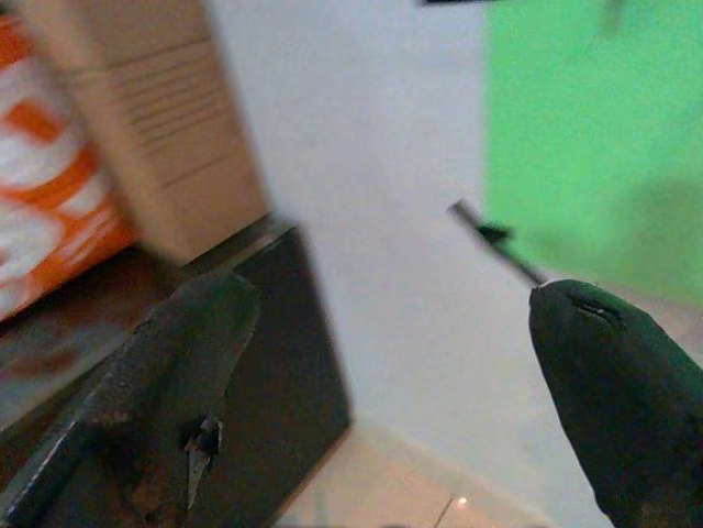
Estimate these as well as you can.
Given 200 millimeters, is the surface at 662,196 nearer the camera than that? no
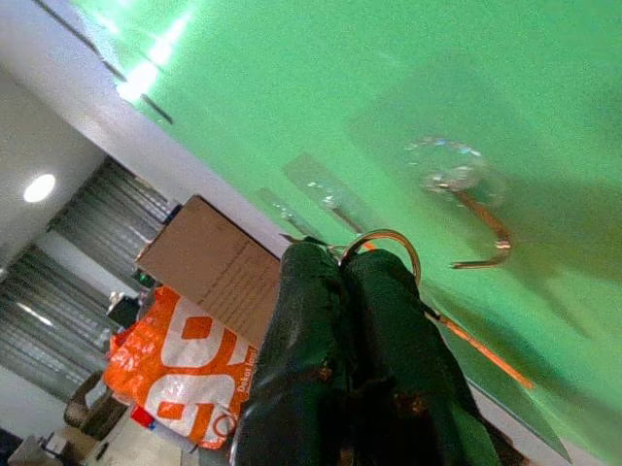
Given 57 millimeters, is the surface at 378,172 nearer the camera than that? no
